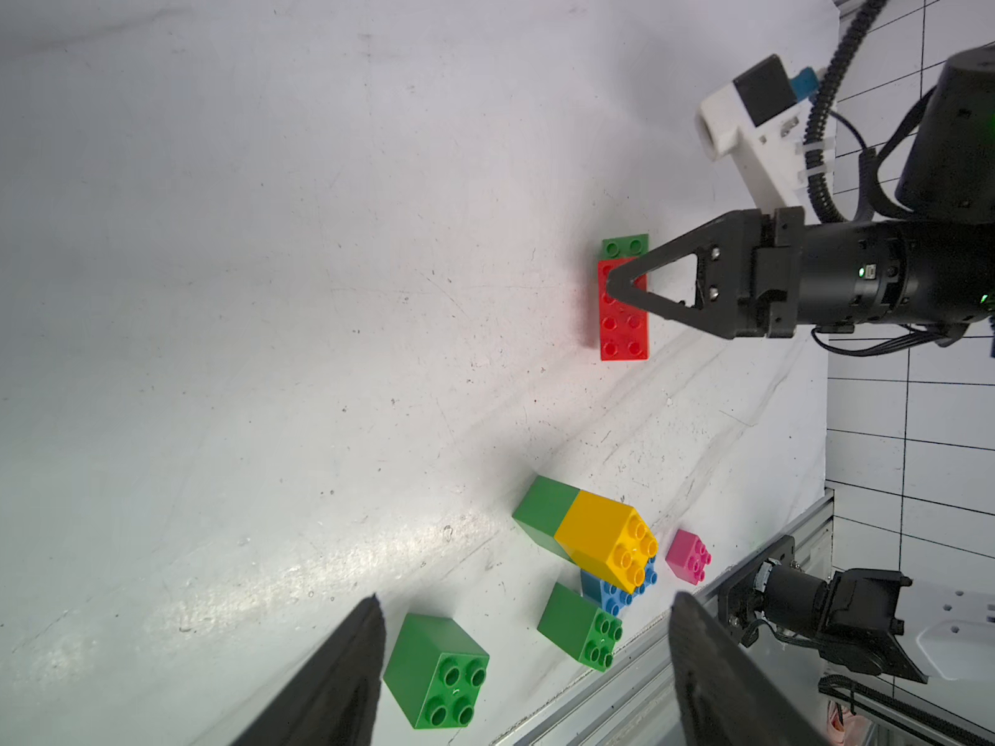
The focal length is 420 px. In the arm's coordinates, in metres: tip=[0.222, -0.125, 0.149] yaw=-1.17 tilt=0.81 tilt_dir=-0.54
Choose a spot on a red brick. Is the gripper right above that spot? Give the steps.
Red brick: pixel (622, 330)
Where the gripper would land: (326, 485)
Gap right in the picture: about 0.189 m
Gap up in the picture: about 0.075 m
Picture right, in the arm's axes = (cos(yaw), sin(yaw)) = (cos(-1.17), sin(-1.17)) = (0.390, -0.921)
Picture up, in the arm's axes = (-sin(yaw), cos(yaw)) = (0.921, 0.390)
Move = gap right * picture right + gap up * picture up = 0.189 * (0.390, -0.921) + 0.075 * (0.921, 0.390) = (0.143, -0.145) m
Target = tip + move = (0.222, -0.125) + (0.143, -0.145) = (0.365, -0.270) m
Distance to move = sqrt(0.143^2 + (-0.145)^2) = 0.204 m
Lined up (within 0.02 m)? 0.204 >= 0.02, so no
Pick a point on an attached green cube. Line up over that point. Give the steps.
Attached green cube: pixel (625, 246)
Where the gripper would land: (326, 485)
Gap right in the picture: about 0.196 m
Gap up in the picture: about 0.132 m
Picture right, in the arm's axes = (cos(yaw), sin(yaw)) = (cos(-1.17), sin(-1.17)) = (0.390, -0.921)
Picture up, in the arm's axes = (-sin(yaw), cos(yaw)) = (0.921, 0.390)
Move = gap right * picture right + gap up * picture up = 0.196 * (0.390, -0.921) + 0.132 * (0.921, 0.390) = (0.198, -0.129) m
Target = tip + move = (0.222, -0.125) + (0.198, -0.129) = (0.420, -0.254) m
Distance to move = sqrt(0.198^2 + (-0.129)^2) = 0.236 m
Lined up to begin with (within 0.02 m)? 0.236 >= 0.02, so no
